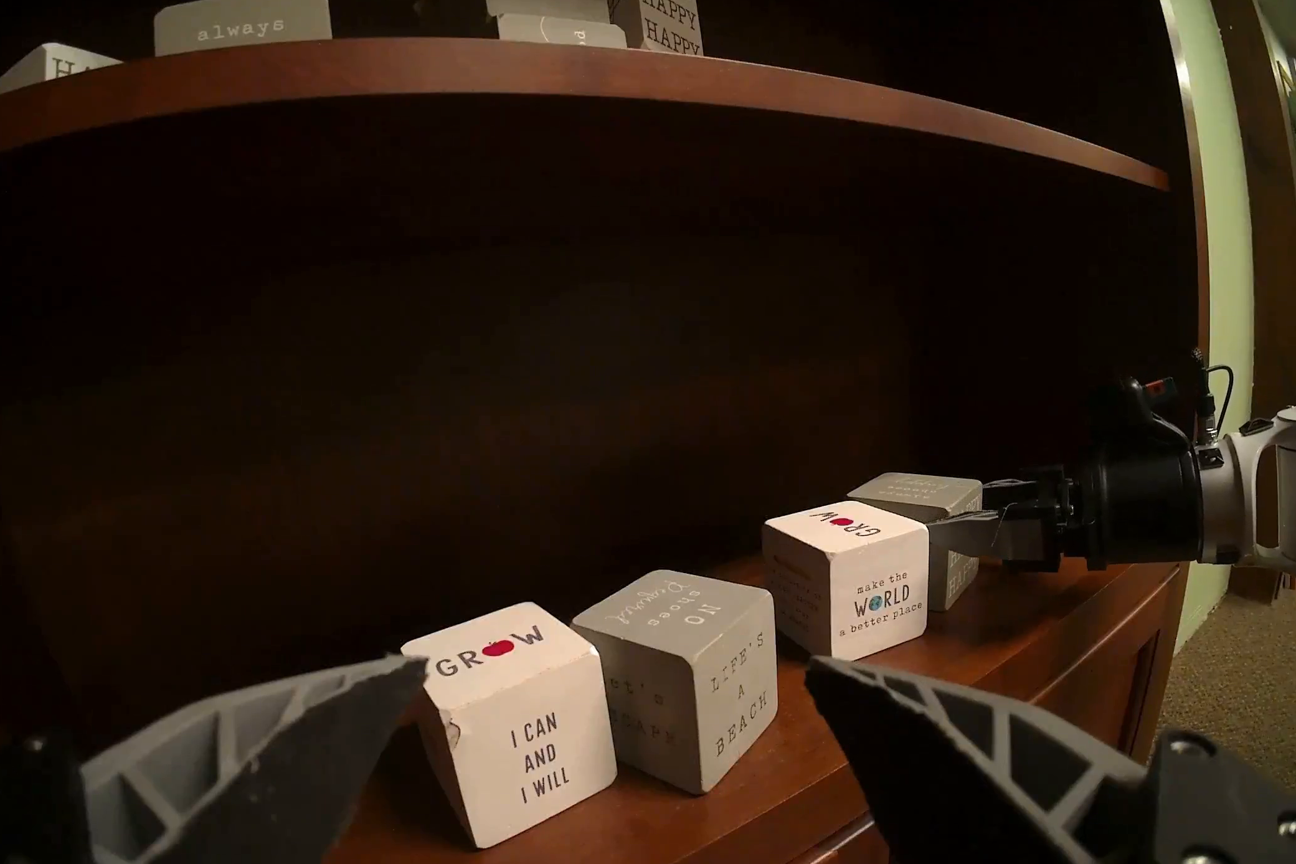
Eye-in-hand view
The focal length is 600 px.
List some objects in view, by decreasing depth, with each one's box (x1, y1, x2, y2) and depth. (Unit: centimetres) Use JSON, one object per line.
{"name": "gray block", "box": [848, 472, 983, 611], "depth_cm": 40.4}
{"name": "white block", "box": [763, 501, 929, 660], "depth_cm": 34.8}
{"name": "white block", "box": [495, 14, 627, 49], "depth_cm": 28.0}
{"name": "white block", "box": [573, 571, 778, 794], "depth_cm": 25.6}
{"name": "white block", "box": [402, 602, 617, 848], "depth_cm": 25.6}

